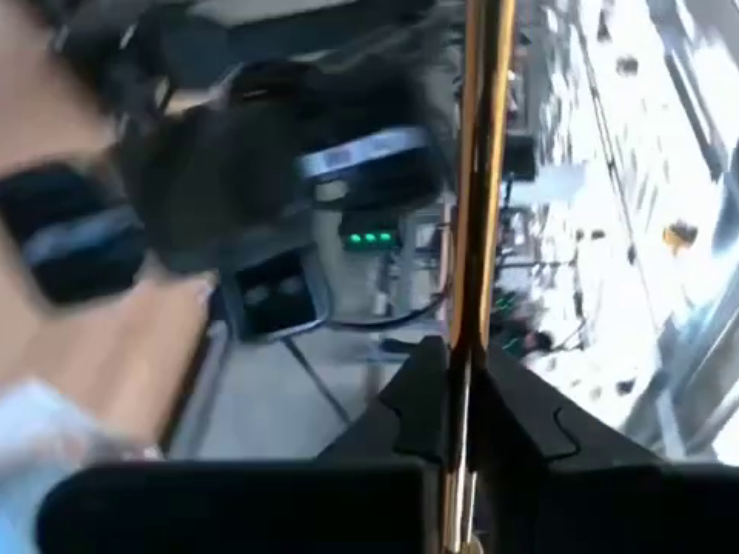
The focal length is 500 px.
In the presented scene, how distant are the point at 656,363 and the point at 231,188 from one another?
15.032 feet

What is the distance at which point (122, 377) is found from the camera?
649mm

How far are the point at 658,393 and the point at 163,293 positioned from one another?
430.9 cm

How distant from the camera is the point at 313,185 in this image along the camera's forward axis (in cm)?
20.6

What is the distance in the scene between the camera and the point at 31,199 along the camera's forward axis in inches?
8.63

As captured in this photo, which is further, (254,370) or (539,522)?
(254,370)

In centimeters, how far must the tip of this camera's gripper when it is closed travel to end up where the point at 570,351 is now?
451.1

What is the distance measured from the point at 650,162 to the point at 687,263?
2.950 ft

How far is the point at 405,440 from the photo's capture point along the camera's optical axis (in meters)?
0.062

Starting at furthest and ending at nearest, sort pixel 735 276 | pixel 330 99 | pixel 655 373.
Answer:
pixel 655 373
pixel 735 276
pixel 330 99

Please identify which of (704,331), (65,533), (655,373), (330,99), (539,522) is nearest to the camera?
(65,533)

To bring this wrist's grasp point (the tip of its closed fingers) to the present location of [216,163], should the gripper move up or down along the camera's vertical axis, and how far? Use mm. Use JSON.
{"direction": "up", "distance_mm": 58}

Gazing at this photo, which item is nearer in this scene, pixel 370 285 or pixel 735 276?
pixel 735 276

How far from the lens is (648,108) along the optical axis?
3928 millimetres

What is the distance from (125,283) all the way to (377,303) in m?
3.974

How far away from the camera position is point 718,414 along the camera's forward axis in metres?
3.353

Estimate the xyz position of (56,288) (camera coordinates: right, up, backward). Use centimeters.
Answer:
(-13.3, -0.5, -22.5)

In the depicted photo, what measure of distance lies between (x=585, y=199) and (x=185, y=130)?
14.765 feet

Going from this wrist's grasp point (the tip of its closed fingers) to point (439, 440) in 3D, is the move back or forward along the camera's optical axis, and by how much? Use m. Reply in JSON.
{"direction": "back", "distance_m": 0.044}

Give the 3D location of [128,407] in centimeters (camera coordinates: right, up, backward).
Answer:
(-30.3, -16.5, -65.9)

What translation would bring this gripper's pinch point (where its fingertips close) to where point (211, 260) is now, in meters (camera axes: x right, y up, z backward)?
(-0.083, 0.025, -0.099)

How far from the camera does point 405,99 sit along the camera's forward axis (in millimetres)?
207

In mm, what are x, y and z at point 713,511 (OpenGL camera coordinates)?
(24, -16, -32)

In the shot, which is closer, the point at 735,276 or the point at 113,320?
the point at 113,320

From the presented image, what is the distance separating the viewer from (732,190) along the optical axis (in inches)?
131.31

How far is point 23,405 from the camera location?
35.8 centimetres
